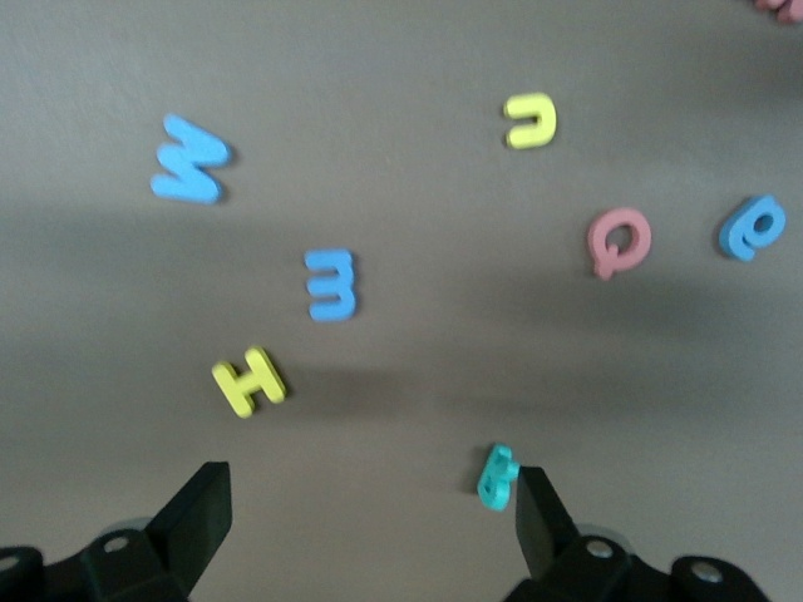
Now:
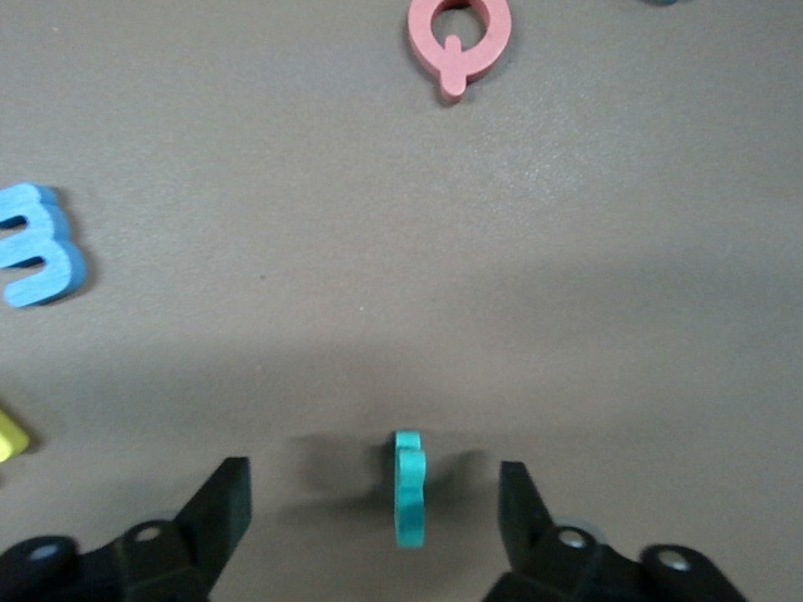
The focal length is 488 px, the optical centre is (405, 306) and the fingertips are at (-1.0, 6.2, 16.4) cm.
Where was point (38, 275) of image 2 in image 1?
[334, 307]
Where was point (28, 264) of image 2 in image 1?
[332, 298]
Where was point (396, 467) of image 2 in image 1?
[487, 462]
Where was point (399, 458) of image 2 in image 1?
[491, 458]
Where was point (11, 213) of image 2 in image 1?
[332, 266]
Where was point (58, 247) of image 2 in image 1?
[350, 293]
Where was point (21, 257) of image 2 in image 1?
[330, 294]
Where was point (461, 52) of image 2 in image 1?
[616, 256]
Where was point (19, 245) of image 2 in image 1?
[331, 286]
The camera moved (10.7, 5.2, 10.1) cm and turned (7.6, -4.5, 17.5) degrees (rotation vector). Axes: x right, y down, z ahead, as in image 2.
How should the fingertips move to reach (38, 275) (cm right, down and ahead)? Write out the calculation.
Match in image 1: (334, 307)
Lens distortion: small
Corrected for the turn = (334, 307) rotated by (-7.6, 4.5, -17.5) degrees = (385, 387)
Shift in x = 385 - 38 = 347 px
Pixels from centre = 385 - 405 = -20 px
Depth = (focal length * move right - pixels from centre * move ahead) / shift = (488 * 10.7 - (-20) * 10.1) / 347 = (5221.6 - (-202)) / 347 = 5423.6 / 347 = 15.6 cm
Right of the camera ≈ -11.9 cm
Down from the camera ≈ -1.0 cm
From the fingertips = (right, down, depth) - fingertips = (-11.9, -1.0, 15.6) - (-1.0, 6.2, 16.4) = (-10.9, -7.2, -0.8) cm
Between the fingers? no
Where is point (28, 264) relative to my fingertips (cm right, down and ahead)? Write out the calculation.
Match in image 1: (332, 298)
Lens distortion: small
Corrected for the turn = (332, 298) rotated by (-7.6, 4.5, -17.5) degrees = (381, 378)
Shift in x = 381 - 28 = 353 px
Pixels from centre = 381 - 405 = -24 px
Depth = (focal length * move right - pixels from centre * move ahead) / shift = (488 * 10.7 - (-24) * 10.1) / 353 = (5221.6 - (-242.4)) / 353 = 5464 / 353 = 15.5 cm
Right of the camera = (x - centre x) * depth / focal length = (28 - 405) * 15.5 / 488 = -12.0 cm
Down from the camera = (y - centre y) * depth / focal length = (264 - 306) * 15.5 / 488 = -1.3 cm
From the fingertips = (right, down, depth) - fingertips = (-12.0, -1.3, 15.5) - (-1.0, 6.2, 16.4) = (-11.0, -7.5, -0.9) cm
Between the fingers? no
